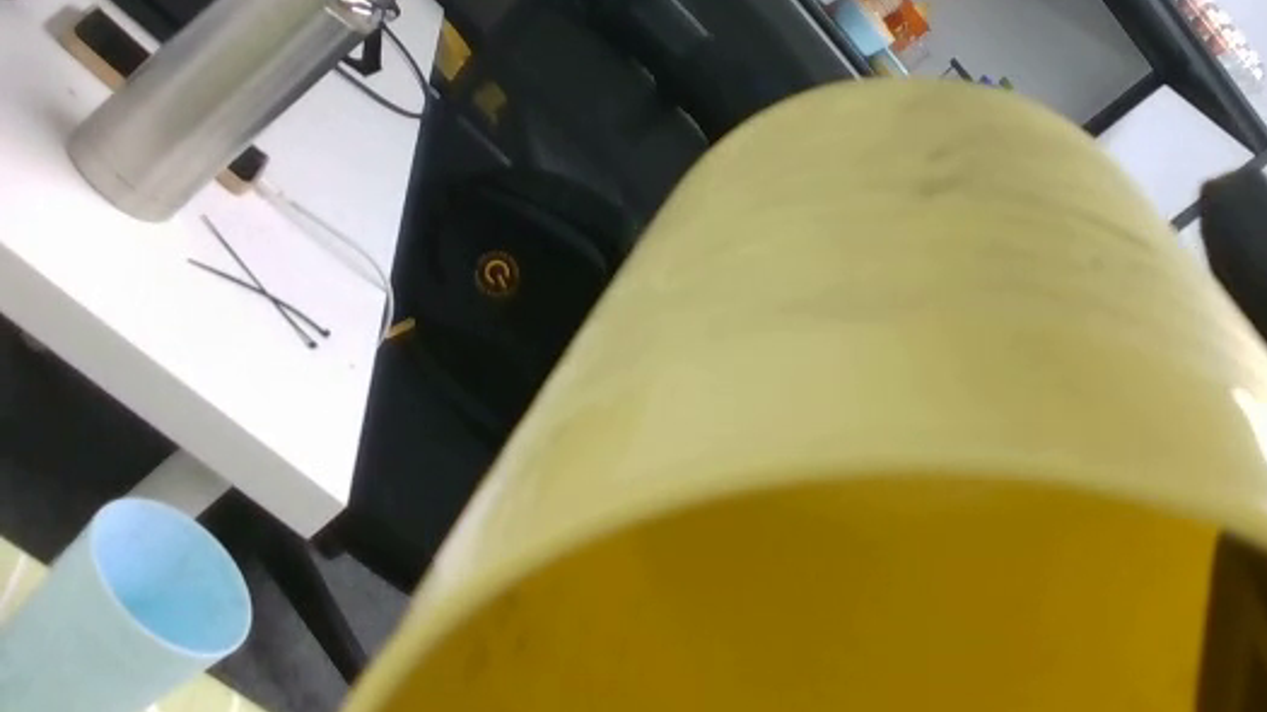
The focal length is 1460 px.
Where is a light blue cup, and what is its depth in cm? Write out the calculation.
Pixel: (121, 621)
Endpoints: (58, 557), (153, 700)
Apparent size = √((153 − 58)² + (700 − 557)²) = 172 px
Real size ≈ 7.4 cm
Depth = focal length × real size / apparent size = 1460 × 7.4 / 172 = 62.8 cm
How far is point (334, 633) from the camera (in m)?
2.47
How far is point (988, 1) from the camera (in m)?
2.24
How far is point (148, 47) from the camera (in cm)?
124.2
